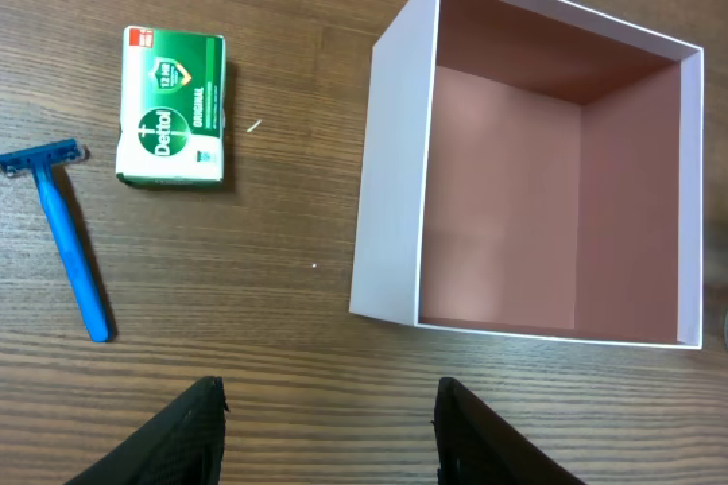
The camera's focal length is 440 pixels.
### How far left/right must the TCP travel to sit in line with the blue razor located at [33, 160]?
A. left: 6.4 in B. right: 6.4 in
A. left: 6.4 in

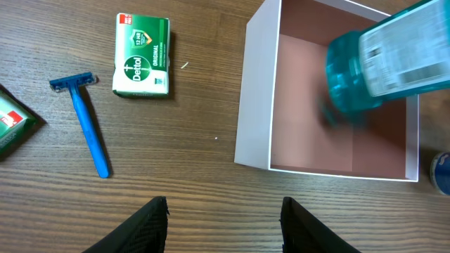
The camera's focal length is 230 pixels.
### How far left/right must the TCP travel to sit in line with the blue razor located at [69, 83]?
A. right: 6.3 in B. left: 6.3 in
B. left: 6.3 in

